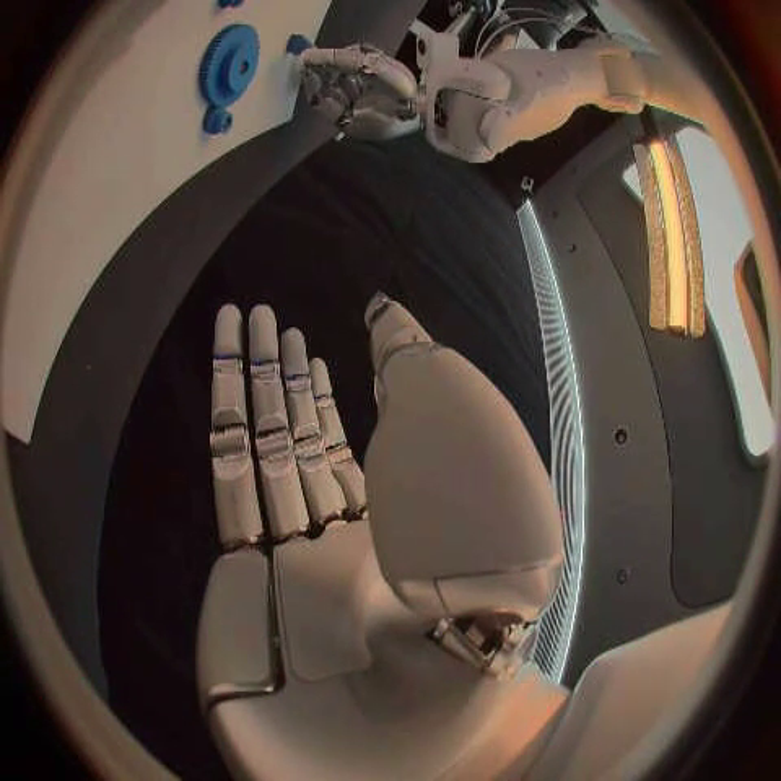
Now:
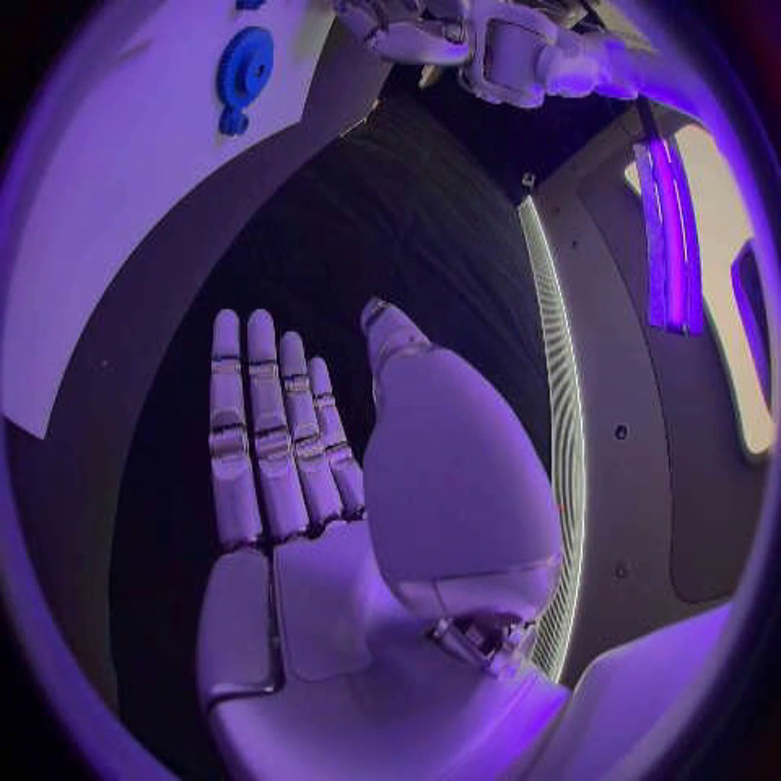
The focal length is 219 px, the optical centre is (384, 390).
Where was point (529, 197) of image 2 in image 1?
[528, 201]
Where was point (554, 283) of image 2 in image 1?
[552, 286]
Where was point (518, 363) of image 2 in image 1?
[517, 367]
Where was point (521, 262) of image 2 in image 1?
[520, 266]
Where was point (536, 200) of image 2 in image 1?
[534, 204]
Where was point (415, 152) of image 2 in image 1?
[413, 155]
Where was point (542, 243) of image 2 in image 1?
[541, 246]
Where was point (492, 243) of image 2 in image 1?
[490, 246]
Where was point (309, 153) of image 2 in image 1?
[303, 153]
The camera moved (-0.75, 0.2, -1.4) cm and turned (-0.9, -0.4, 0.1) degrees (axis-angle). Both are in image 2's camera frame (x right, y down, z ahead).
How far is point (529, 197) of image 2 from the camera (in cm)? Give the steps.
In image 1: (528, 201)
Lens distortion: too large to triangulate
Estimated depth ≈ 181.4 cm
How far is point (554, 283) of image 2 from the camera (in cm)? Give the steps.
In image 1: (552, 286)
Lens distortion: too large to triangulate
Estimated depth ≈ 141.8 cm
